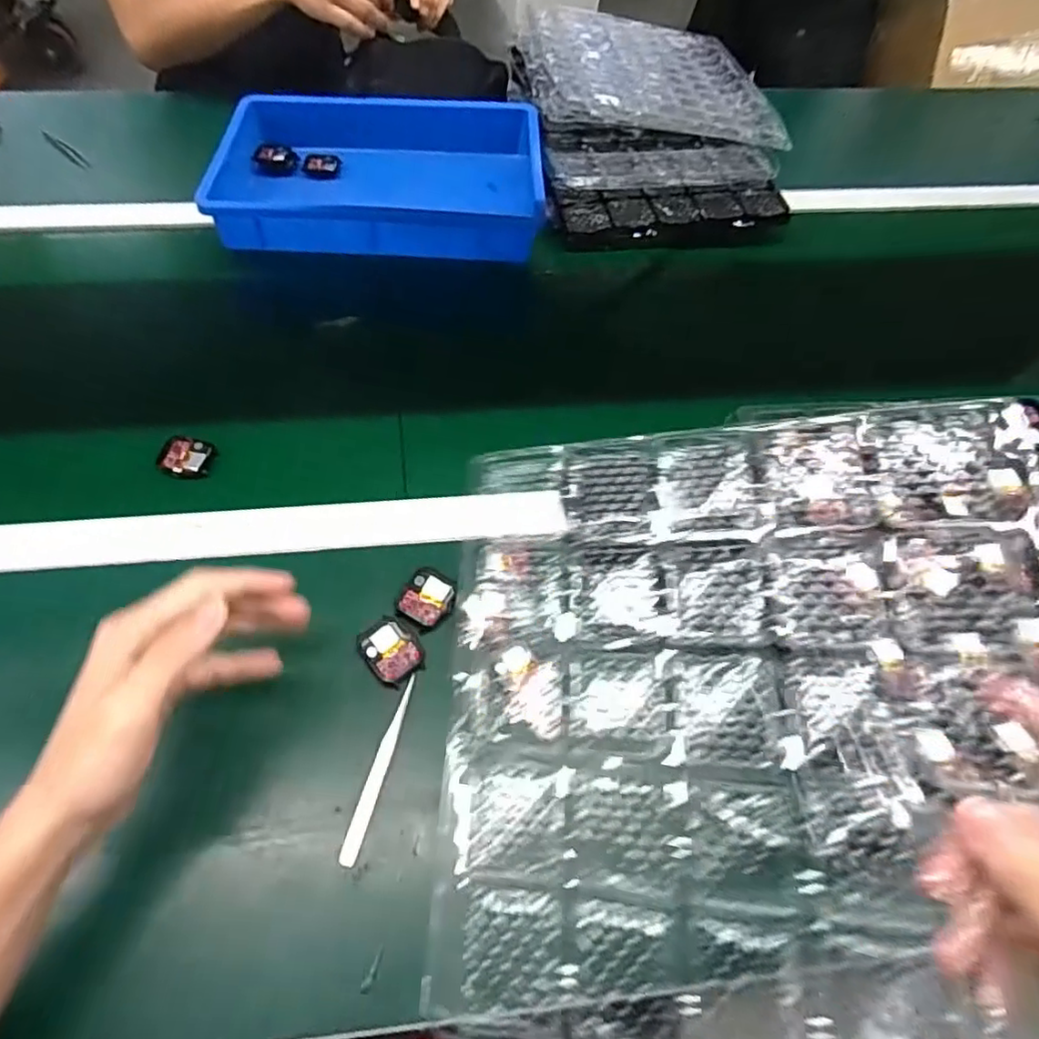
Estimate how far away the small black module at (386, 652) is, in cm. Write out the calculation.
Edge pixels: (374, 624), (410, 677)
Physical span ≈ 4.6 cm
Span in the image = √((410 − 374)² + (677 − 624)²) = 64 px
Focal length ≈ 620 px
Distance from the camera = focal length × physical span / span in the image = 620 × 4.6 / 64 = 44.6 cm
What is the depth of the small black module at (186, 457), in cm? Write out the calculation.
Edge pixels: (157, 457), (216, 457)
Physical span ≈ 5.2 cm
Span in the image = 216 − 157 = 59 px
Distance from the camera = focal length × physical span / span in the image = 620 × 5.2 / 59 = 54.6 cm
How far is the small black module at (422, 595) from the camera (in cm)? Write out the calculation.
Edge pixels: (443, 574), (412, 624)
Physical span ≈ 4.5 cm
Span in the image = √((443 − 412)² + (624 − 574)²) = 59 px
Distance from the camera = focal length × physical span / span in the image = 620 × 4.5 / 59 = 47.3 cm
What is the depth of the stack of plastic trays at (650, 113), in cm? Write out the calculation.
Edge pixels: (540, 127), (786, 129)
Physical span ≈ 31.6 cm
Span in the image = √((786 − 540)² + (129 − 127)²) = 246 px
Distance from the camera = focal length × physical span / span in the image = 620 × 31.6 / 246 = 79.6 cm
